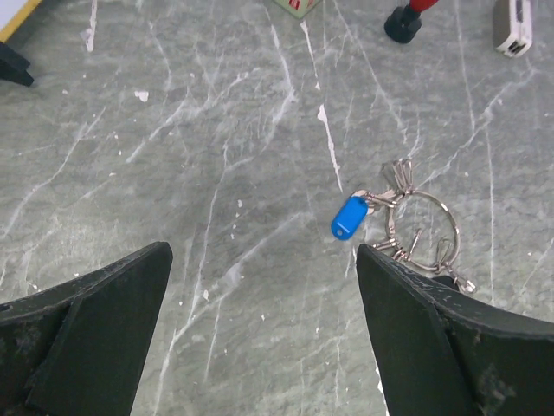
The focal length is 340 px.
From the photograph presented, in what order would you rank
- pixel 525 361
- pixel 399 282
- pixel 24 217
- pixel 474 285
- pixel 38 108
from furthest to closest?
pixel 474 285 > pixel 38 108 > pixel 24 217 > pixel 399 282 > pixel 525 361

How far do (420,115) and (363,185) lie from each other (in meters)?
0.129

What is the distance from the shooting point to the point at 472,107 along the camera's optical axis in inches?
16.61

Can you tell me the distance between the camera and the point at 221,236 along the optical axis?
285 mm

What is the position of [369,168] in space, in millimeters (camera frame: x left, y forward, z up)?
(-95, 348, 43)

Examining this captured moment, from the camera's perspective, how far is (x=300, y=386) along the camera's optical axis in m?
0.262

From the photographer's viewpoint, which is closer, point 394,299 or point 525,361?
point 525,361

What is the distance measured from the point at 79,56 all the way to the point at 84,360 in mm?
314

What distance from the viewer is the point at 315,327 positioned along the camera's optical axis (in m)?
0.280

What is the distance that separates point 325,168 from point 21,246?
26.0cm

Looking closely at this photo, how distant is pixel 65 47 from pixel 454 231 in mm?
417

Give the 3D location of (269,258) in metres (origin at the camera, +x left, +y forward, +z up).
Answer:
(0.006, 0.290, -0.041)

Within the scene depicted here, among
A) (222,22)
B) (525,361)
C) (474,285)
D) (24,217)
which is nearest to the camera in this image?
(525,361)

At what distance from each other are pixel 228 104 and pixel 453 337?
0.300m

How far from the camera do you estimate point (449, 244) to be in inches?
13.46

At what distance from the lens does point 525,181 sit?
1.318ft

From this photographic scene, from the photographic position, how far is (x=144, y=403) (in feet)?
0.762

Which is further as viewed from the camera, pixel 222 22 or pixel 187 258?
pixel 222 22

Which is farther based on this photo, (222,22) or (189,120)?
(222,22)

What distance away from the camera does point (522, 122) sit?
0.438 m

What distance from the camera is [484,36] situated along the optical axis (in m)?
0.479

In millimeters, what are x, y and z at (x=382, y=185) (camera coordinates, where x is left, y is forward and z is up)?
(-108, 346, 26)

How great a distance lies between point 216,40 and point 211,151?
132 mm
